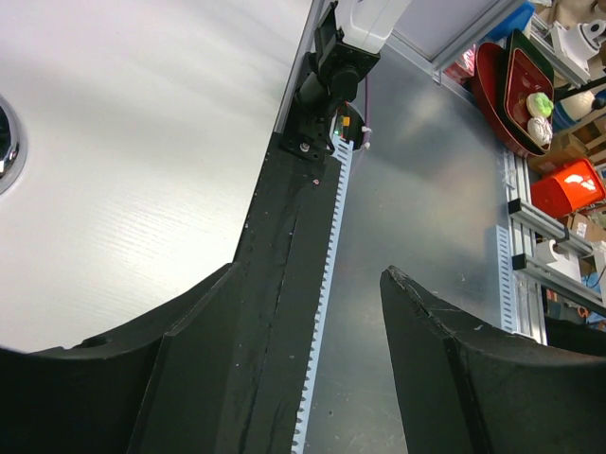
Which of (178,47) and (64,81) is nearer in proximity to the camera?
(64,81)

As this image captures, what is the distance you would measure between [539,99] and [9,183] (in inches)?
40.08

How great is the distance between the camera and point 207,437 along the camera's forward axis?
105mm

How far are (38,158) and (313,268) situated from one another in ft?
1.034

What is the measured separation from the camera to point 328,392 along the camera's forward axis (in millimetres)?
422

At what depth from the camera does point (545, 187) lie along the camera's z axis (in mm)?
2307

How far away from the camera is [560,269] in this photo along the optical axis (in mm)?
754

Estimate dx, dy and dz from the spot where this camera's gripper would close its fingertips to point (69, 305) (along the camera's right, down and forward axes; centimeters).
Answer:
(-21.5, 5.1, 18.0)

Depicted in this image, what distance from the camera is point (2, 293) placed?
1.012 feet

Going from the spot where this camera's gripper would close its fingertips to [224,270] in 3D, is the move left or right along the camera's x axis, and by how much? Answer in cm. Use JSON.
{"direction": "left", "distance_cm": 3.2}

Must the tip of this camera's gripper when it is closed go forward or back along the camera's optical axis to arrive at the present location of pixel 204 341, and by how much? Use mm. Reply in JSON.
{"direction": "back", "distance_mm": 48}

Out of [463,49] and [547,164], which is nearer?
[463,49]

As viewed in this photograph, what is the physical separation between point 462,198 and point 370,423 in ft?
1.418

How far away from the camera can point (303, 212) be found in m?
0.489

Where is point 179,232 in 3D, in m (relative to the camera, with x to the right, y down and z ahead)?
(-0.139, 0.005, 0.401)

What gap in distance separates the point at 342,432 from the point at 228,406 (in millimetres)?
138

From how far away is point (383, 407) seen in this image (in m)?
0.451

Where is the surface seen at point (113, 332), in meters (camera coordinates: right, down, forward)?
(-0.044, 0.024, 0.082)

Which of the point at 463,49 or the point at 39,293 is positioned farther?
the point at 463,49

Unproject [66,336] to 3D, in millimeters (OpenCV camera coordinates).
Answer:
(-211, 95, 321)

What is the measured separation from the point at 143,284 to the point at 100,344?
1.050ft

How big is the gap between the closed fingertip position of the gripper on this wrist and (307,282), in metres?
0.310

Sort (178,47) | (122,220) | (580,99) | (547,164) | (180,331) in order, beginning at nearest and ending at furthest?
(180,331), (122,220), (178,47), (580,99), (547,164)

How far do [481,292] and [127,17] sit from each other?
2.159ft

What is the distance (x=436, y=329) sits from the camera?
84 millimetres

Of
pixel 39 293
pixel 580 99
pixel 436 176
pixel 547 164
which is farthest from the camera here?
pixel 547 164

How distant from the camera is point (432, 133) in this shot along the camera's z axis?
0.701 m
